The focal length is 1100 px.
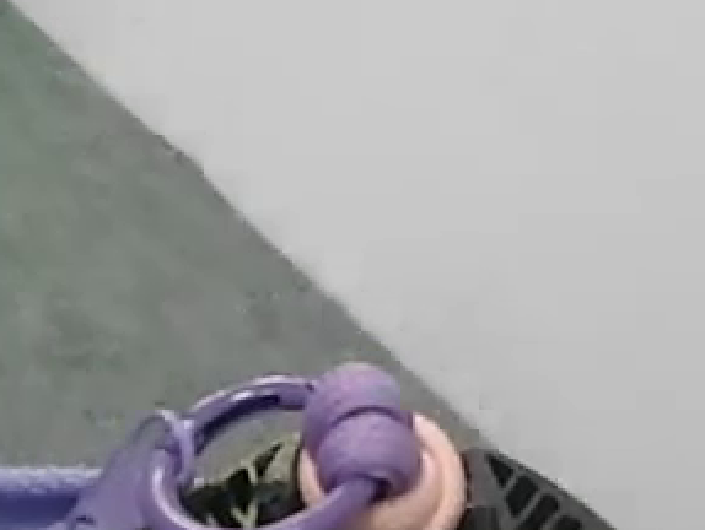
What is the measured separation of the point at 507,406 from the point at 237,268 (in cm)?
13.9

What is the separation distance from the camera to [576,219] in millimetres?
466

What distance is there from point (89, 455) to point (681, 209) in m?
0.24

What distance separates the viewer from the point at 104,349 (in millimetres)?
438

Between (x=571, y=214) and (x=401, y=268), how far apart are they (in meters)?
0.09

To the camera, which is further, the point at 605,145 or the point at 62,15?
the point at 62,15

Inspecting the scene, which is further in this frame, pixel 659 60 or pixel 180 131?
pixel 180 131

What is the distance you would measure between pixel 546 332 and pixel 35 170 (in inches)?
9.12

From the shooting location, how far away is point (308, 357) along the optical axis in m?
0.49

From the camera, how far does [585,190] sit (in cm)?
46.0

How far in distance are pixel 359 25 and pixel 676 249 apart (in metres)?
0.17

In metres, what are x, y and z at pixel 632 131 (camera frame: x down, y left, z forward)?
(-0.055, -0.114, 0.443)

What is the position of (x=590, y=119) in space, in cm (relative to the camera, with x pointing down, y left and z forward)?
(-6.1, -9.8, 45.1)

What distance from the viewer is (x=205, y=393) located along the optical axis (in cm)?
44.5

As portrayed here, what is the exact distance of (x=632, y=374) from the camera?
47.2 centimetres

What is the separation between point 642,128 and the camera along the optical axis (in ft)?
1.45

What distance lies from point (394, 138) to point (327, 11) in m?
0.07

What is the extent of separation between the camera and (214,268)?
501 millimetres

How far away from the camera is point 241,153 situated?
554 millimetres

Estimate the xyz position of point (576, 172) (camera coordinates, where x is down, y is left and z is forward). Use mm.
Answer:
(-39, -94, 460)

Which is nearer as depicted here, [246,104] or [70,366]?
[70,366]
